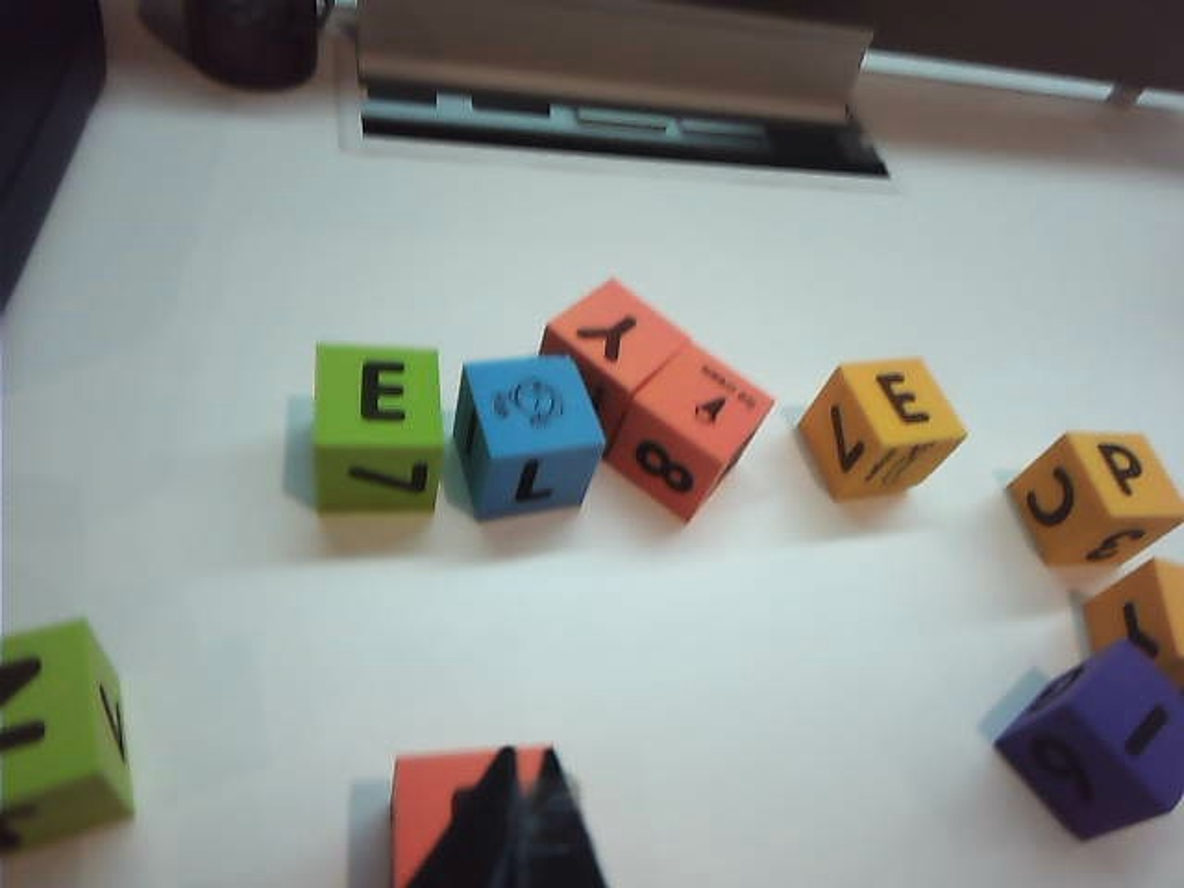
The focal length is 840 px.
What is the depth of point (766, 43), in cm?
61.7
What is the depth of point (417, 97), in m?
0.546
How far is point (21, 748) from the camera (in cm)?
23.9
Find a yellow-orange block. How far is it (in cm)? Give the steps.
Pixel: (881, 426)
Edge pixels: (814, 456), (941, 392)
Span in the image = √((941 − 814)² + (456 − 392)²) = 142 px
Physical span ≈ 6.9 cm
Depth = focal length × physical span ÷ span in the image = 840 × 6.9 ÷ 142 = 40.8 cm
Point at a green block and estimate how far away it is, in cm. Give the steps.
Pixel: (380, 424)
Edge pixels: (378, 348), (378, 509)
Span in the image = 509 − 348 = 161 px
Physical span ≈ 6.8 cm
Depth = focal length × physical span ÷ span in the image = 840 × 6.8 ÷ 161 = 35.5 cm
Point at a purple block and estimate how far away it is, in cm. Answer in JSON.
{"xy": [1096, 744], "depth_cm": 32.9}
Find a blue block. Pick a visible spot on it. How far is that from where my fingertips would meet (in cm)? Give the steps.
Where the fingertips would meet: at (525, 783), depth ≈ 9.5 cm
Blue block: at (528, 435), depth ≈ 34.6 cm
Forward = object depth − fingertip depth = 34.6 − 9.5 = 25.1 cm
Right of the fingertips ≈ -2.4 cm
Down from the fingertips ≈ -4.2 cm
Distance = √(forward² + right² + down²) = √(25.1² + (-2.4)² + (-4.2)²) = 25.6 cm
